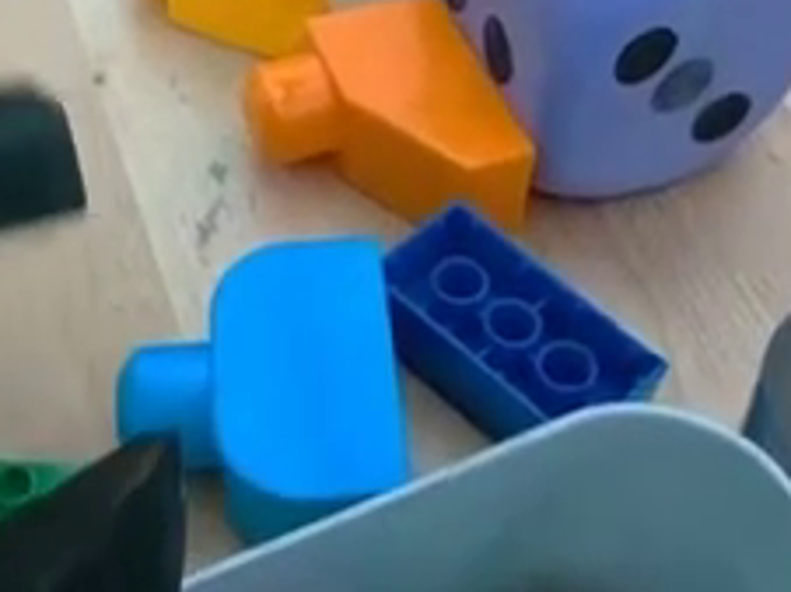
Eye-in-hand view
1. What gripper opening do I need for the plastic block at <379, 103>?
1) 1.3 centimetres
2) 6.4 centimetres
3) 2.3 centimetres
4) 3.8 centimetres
2
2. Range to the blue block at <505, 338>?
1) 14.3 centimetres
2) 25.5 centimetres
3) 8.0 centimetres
2
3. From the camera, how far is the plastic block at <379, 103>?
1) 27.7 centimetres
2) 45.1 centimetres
1
